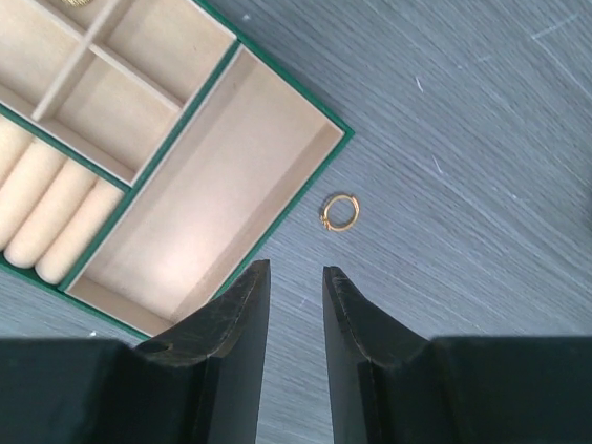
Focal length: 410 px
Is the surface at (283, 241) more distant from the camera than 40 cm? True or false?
false
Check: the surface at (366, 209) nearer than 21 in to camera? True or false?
true
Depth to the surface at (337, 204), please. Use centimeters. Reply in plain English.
The estimated depth of the surface at (337, 204) from the camera is 23.6 cm.
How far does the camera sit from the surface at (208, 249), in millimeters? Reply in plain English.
From the viewpoint of this photo, the surface at (208, 249) is 229 mm away.
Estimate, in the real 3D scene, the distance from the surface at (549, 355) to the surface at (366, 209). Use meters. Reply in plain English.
The 3D distance between the surface at (549, 355) and the surface at (366, 209) comes to 0.209 m.
